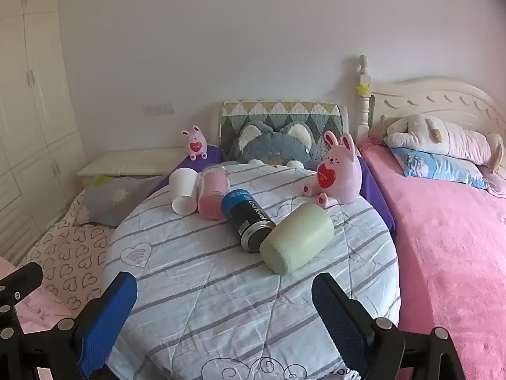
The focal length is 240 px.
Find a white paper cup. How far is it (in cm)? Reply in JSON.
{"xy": [182, 181], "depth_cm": 50.0}
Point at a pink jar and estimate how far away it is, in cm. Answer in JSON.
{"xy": [213, 178], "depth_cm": 49.3}
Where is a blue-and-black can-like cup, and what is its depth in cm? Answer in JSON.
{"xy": [243, 212], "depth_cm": 38.3}
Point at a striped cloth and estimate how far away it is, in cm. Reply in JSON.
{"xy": [218, 328], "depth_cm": 27.6}
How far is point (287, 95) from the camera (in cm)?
121.8
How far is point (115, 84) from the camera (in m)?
1.49
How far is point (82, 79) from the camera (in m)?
1.52
